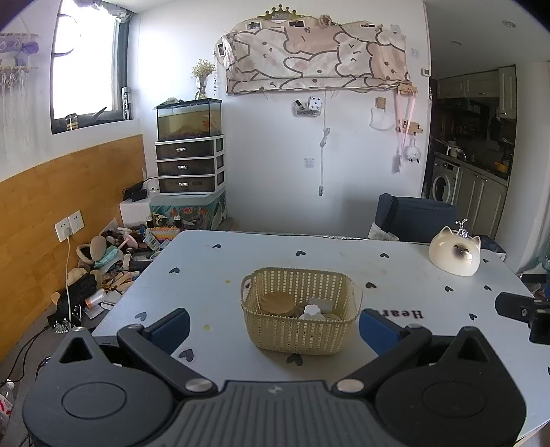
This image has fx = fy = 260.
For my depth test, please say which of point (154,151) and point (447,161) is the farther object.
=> Point (447,161)
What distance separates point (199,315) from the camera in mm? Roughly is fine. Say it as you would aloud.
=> Five hundred three millimetres
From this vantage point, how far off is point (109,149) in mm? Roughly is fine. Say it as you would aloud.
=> One thousand seventy-one millimetres
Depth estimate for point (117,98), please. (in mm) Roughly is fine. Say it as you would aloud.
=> One thousand one hundred thirty-seven millimetres
